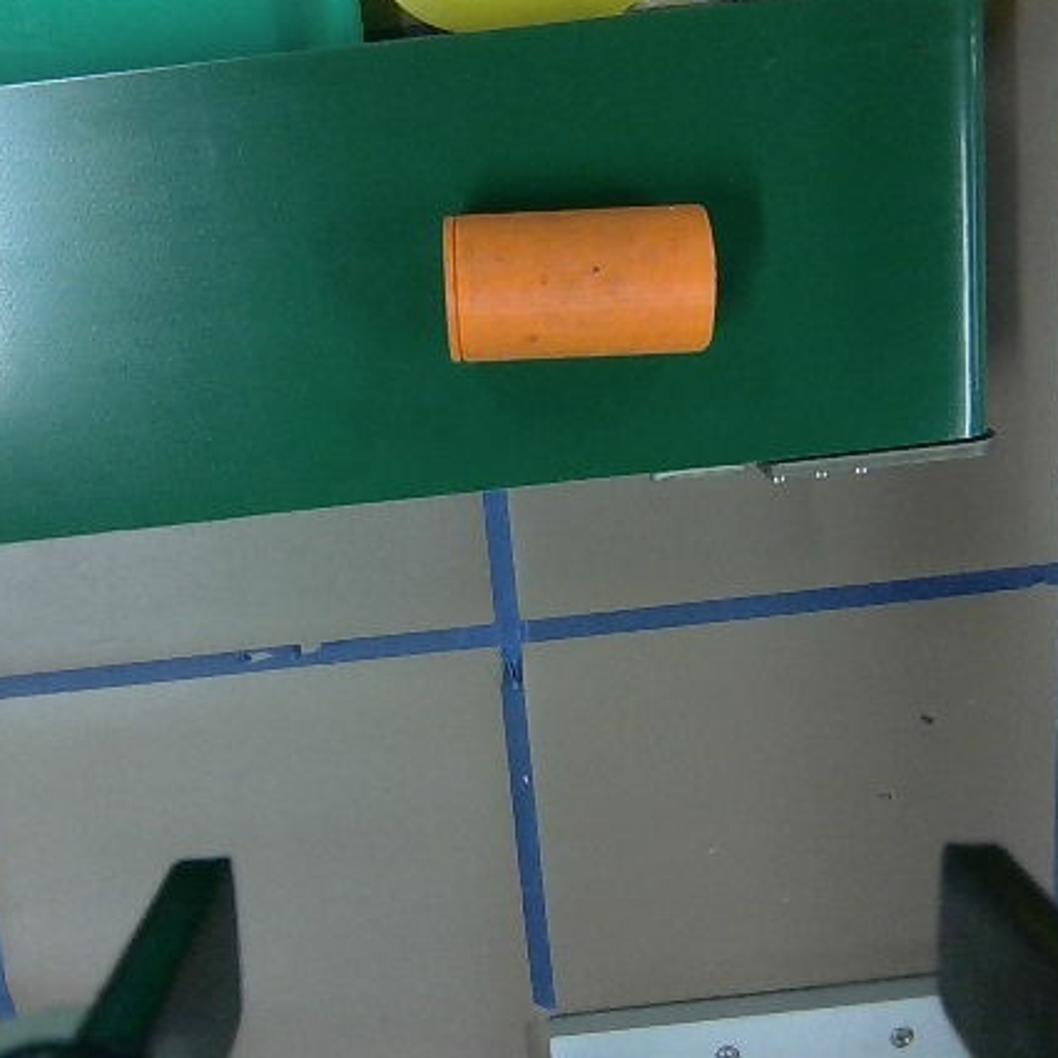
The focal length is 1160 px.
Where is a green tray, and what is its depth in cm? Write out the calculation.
Position in the image: (123, 299)
Endpoints: (313, 52), (360, 498)
Size in pixels = sqrt((360 - 313)**2 + (498 - 52)**2) = 448 px
Real size ~ 14.5 cm
Depth = focal length * real size / size in pixels = 1160 * 14.5 / 448 = 37.5 cm
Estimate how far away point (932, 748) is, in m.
0.505
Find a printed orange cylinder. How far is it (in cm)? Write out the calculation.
Position in the image: (608, 280)
Endpoints: (447, 289), (716, 277)
Size in pixels = sqrt((716 - 447)**2 + (289 - 277)**2) = 269 px
Real size ~ 8.0 cm
Depth = focal length * real size / size in pixels = 1160 * 8.0 / 269 = 34.5 cm
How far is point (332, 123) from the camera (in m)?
0.369
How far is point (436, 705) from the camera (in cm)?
49.5
